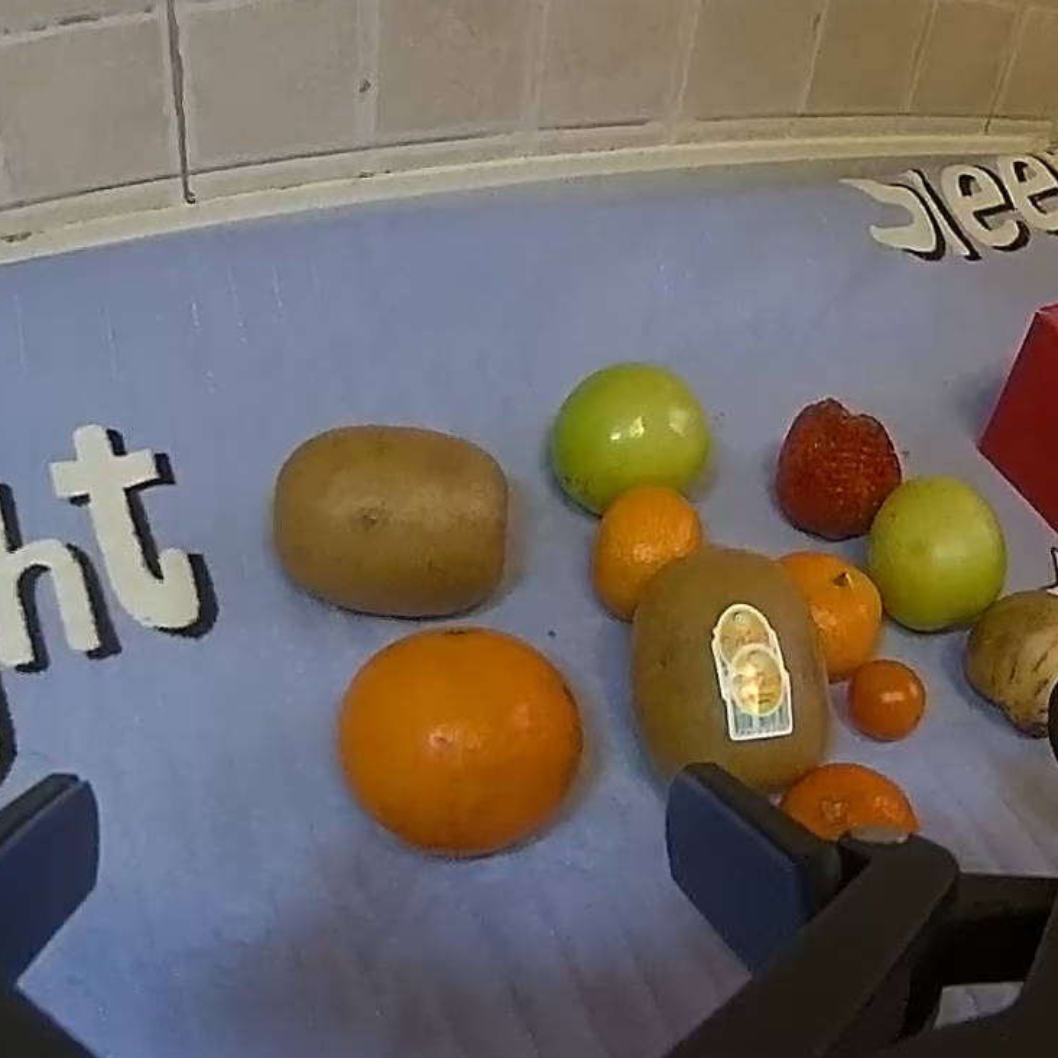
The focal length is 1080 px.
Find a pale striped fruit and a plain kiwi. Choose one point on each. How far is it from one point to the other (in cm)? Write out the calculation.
Pale striped fruit: at (1028, 658), depth: about 27.2 cm
Plain kiwi: at (392, 521), depth: about 28.9 cm
Difference across the image: about 19.0 cm
Depth difference = 28.9 - 27.2 = 1.7 cm
Distance = sqrt(difference across the image^2 + depth difference^2) = sqrt(19.0^2 + 1.7^2) = 19.1 cm
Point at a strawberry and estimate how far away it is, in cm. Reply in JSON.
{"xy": [840, 470], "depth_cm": 32.4}
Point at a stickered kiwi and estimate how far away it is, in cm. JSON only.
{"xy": [732, 658], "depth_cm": 25.1}
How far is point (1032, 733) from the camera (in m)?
0.283
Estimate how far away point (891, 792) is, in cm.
24.1
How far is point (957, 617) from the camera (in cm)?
29.8
